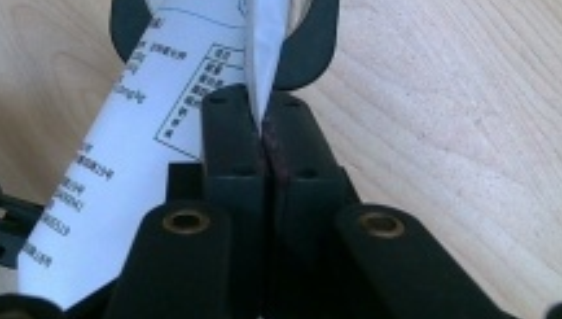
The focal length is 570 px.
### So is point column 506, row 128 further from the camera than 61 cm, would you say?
No.

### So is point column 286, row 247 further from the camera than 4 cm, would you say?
Yes.

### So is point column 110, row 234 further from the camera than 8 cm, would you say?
Yes.

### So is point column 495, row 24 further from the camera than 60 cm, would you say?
No.

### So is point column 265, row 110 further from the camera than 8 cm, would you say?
Yes.

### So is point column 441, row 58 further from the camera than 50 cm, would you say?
No.

